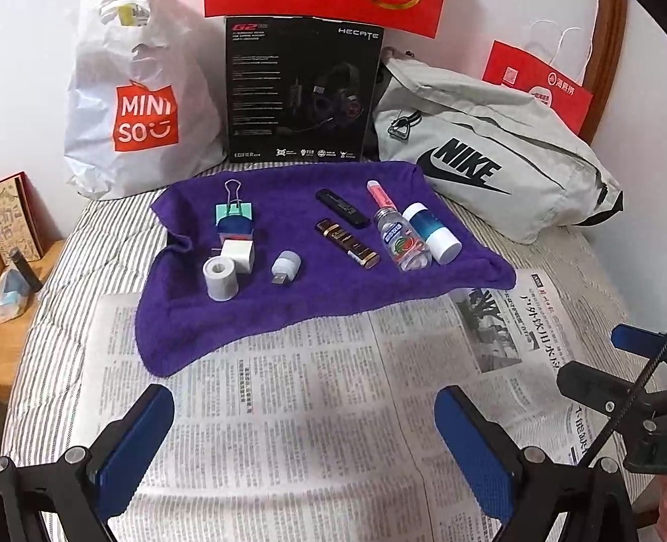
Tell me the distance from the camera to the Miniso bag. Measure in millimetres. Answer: 269 millimeters
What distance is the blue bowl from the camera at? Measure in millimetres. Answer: There isn't a blue bowl in this view.
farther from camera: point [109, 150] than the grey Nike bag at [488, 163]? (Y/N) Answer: N
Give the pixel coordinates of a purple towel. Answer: [309, 296]
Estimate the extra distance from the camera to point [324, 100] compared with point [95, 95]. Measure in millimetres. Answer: 147 millimeters
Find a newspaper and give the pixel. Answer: [299, 455]
